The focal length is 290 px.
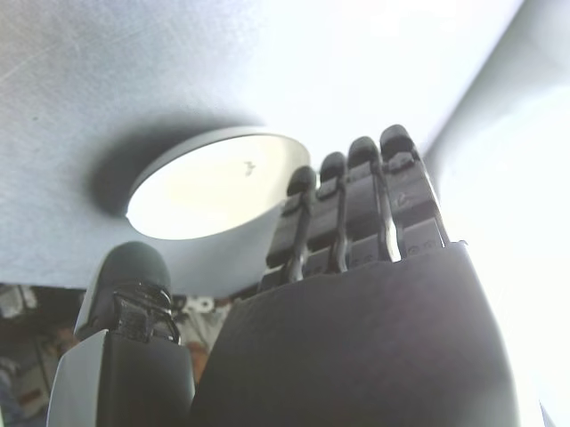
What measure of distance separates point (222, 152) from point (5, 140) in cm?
15.1

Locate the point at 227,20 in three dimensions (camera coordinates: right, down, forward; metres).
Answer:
(-0.047, -0.126, 0.177)

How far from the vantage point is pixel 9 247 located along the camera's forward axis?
26.2 cm

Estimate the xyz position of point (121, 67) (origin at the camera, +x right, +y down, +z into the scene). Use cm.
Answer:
(-10.8, -9.4, 17.1)

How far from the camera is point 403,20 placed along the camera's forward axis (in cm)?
24.5

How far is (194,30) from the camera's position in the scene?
17.3 cm

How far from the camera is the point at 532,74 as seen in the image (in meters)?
0.357

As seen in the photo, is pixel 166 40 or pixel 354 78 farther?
pixel 354 78

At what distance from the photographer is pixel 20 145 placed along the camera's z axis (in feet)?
0.593

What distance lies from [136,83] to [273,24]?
0.318 ft

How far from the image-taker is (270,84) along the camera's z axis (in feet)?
0.788

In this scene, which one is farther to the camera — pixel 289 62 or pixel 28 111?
pixel 289 62

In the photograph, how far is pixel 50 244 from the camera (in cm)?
28.8

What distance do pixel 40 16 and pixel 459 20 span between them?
0.325 meters

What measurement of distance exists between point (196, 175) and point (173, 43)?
140mm

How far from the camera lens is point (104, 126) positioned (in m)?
0.201

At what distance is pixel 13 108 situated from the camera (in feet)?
0.522

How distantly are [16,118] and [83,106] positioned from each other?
0.116 feet

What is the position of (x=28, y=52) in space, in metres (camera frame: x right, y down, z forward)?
(-0.137, -0.086, 0.139)

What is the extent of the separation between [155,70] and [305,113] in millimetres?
147

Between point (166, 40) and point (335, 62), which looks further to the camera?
point (335, 62)
